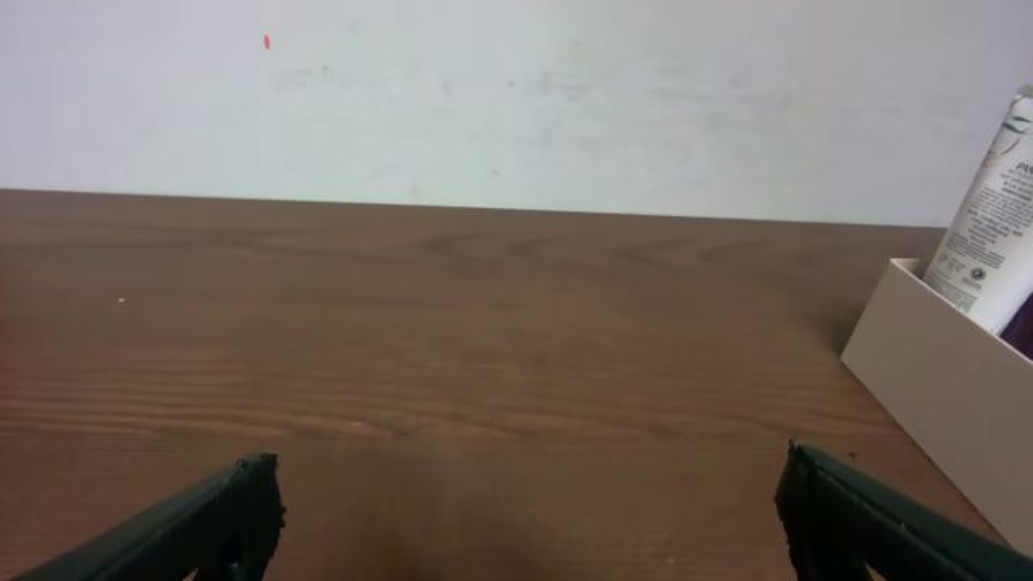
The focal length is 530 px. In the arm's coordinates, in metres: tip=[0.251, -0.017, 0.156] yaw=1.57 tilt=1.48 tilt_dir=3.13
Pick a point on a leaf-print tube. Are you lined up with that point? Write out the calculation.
Leaf-print tube: at (980, 268)
Where the gripper would land if it went straight down: below the image
Offset right in the image ~ 0.283 m
Offset up in the image ~ 0.210 m
Image right, in the arm's axes = (cos(yaw), sin(yaw)) = (cos(1.57), sin(1.57)) = (0.001, 1.000)
Image up, in the arm's axes = (-sin(yaw), cos(yaw)) = (-1.000, 0.001)
Move = offset right * image right + offset up * image up = 0.283 * (0.001, 1.000) + 0.210 * (-1.000, 0.001) = (-0.210, 0.283) m
New position = tip + move = (0.251, -0.017) + (-0.210, 0.283) = (0.041, 0.266) m
Distance to move = sqrt((-0.210)**2 + 0.283**2) = 0.352 m
Lined up (within 0.02 m)? 0.352 >= 0.02, so no
